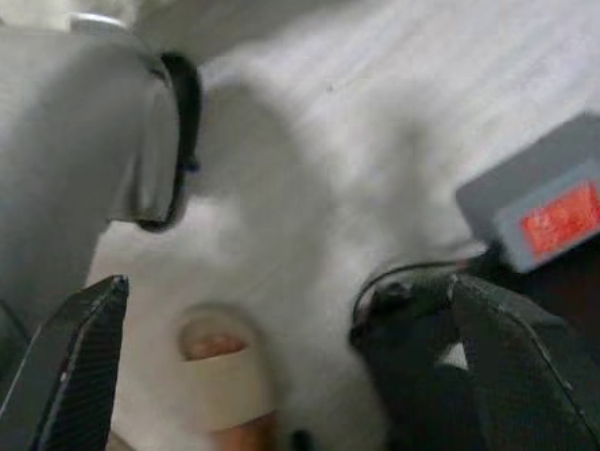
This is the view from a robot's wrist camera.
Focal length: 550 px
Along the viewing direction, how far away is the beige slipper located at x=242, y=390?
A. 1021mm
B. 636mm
B
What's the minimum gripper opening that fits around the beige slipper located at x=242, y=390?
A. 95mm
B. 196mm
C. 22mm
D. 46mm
A
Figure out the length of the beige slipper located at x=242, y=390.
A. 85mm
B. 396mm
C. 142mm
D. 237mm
C
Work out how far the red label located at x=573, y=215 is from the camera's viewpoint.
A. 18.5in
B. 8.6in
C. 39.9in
A
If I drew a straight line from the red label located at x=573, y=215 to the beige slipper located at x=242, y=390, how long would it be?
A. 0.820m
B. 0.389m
B
